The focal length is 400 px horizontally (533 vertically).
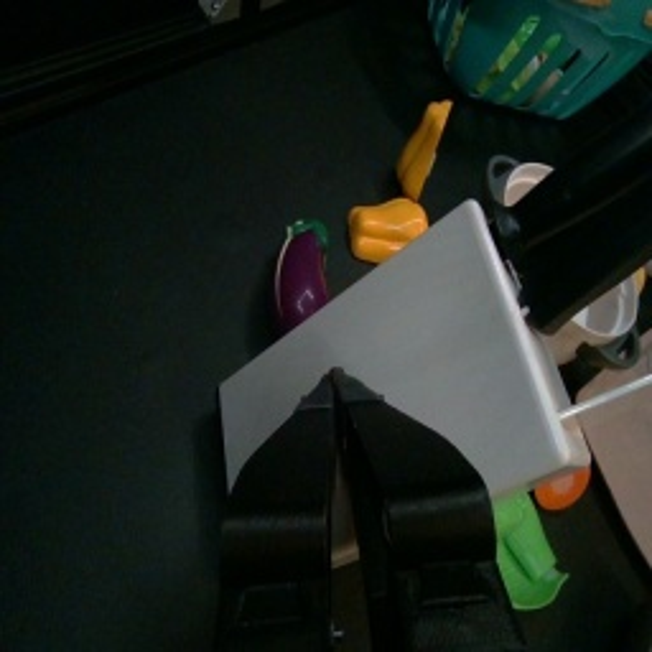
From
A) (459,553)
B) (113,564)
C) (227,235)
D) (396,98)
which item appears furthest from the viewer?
(396,98)

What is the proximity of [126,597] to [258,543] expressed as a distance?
0.488 ft

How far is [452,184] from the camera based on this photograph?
356 millimetres

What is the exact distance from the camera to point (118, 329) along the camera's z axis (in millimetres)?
220

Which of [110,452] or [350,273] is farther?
[350,273]

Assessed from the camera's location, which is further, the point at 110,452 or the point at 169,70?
the point at 169,70

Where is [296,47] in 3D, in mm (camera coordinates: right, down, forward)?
(-28, -190, 357)

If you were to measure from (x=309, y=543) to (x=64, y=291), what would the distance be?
210 mm

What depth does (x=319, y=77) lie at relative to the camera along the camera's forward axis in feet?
1.156

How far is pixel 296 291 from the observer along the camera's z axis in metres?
0.226

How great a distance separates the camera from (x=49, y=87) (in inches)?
9.99

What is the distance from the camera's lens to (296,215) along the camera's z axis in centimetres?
28.8

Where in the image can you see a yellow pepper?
[383, 230]

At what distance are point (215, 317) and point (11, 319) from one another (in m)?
0.103

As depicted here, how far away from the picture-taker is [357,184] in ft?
1.046

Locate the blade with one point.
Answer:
(421,345)

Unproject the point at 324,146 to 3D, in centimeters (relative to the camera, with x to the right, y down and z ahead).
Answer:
(-0.2, -11.1, 32.2)

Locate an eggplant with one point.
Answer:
(301,268)

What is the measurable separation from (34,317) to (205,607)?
0.144 m

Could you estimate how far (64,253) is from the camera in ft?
0.741
